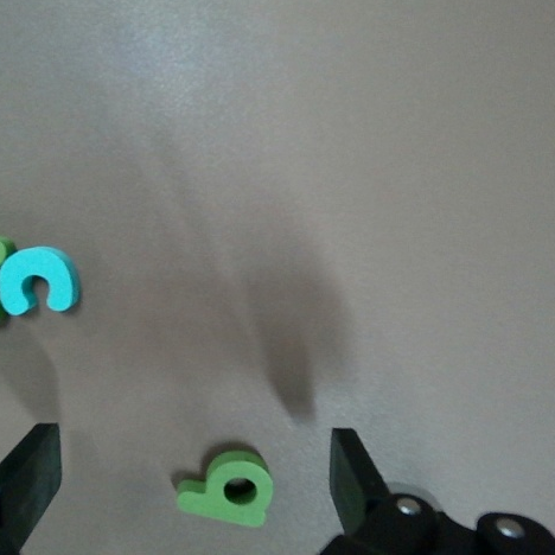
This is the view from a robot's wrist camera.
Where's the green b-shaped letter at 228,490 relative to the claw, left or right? Right.
